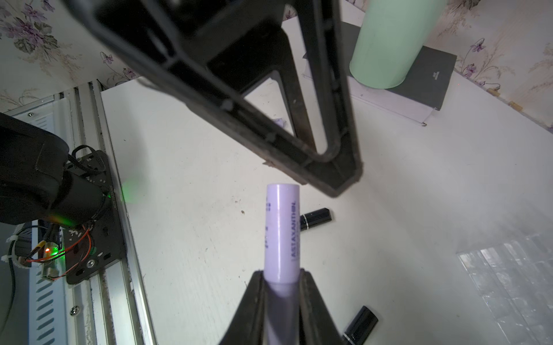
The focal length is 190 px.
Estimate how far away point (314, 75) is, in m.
0.07
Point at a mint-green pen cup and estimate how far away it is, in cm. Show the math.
Location: (398, 22)
Opposite edges: (363, 19), (419, 50)
Size in pixels = √((419 - 363)² + (50 - 19)²) = 64 px
Physical size ≈ 10.0 cm
Distance = focal length · physical size / size in pixels = 190 · 10.0 / 64 = 29.7 cm
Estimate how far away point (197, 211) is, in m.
0.30
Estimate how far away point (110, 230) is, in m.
0.28
